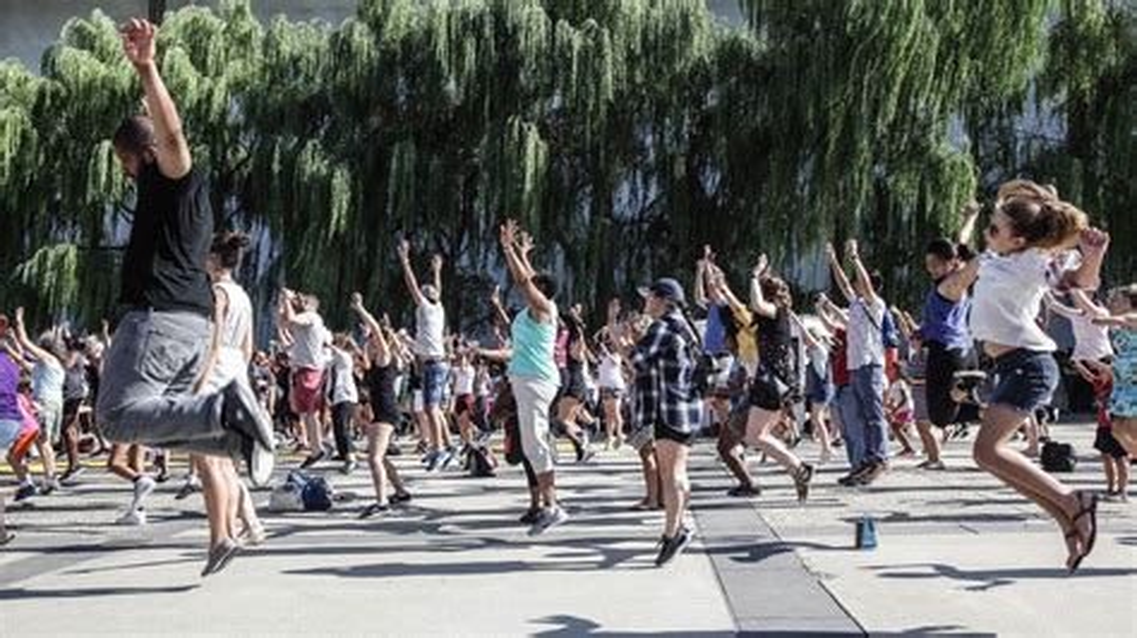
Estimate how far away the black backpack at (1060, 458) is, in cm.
1051.6
